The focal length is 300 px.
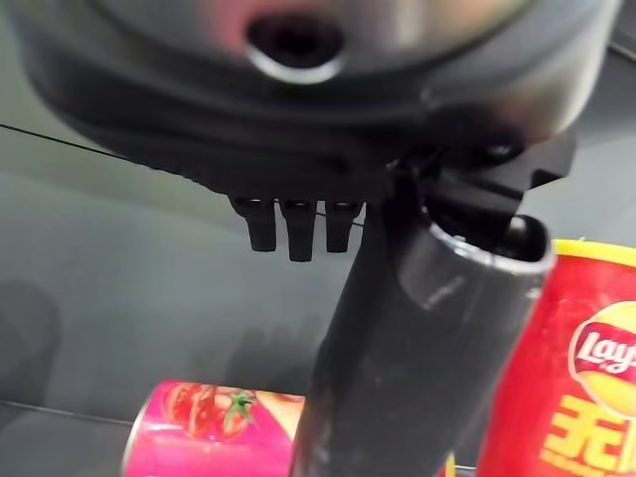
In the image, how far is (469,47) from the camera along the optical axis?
4.0cm

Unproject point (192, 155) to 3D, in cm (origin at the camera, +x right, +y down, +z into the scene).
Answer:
(-2.7, -1.8, 5.8)

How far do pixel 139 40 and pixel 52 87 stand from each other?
0.066 ft

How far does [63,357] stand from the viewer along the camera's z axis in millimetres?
233

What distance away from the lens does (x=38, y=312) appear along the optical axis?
0.756ft

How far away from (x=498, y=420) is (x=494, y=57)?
157 millimetres

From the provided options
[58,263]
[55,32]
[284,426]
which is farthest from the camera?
[58,263]

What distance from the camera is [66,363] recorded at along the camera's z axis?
233mm

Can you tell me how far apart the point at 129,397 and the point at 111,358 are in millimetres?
34

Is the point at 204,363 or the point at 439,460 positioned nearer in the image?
the point at 439,460

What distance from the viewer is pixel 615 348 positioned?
0.12 meters

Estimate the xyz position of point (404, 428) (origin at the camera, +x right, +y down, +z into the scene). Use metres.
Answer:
(0.017, 0.041, 0.071)

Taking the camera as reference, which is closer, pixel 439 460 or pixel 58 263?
pixel 439 460

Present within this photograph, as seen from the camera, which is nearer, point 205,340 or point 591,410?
point 591,410

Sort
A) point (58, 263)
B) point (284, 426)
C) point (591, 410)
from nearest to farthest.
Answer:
point (591, 410), point (284, 426), point (58, 263)

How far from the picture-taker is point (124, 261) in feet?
0.78

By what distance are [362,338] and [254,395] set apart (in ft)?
0.49

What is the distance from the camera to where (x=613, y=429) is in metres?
0.11

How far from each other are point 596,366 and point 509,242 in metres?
0.10

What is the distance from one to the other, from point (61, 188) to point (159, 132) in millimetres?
252

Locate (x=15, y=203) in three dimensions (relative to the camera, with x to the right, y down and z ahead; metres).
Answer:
(-0.240, -0.036, 0.226)

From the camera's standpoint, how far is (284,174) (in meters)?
0.06

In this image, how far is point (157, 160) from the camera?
0.06 m
